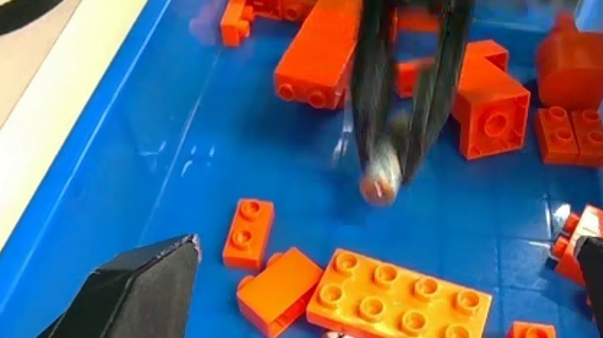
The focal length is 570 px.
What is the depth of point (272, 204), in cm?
23.4
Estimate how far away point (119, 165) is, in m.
0.211
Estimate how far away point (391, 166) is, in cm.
22.0
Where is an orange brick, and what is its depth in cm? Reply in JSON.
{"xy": [402, 311], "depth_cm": 19.4}
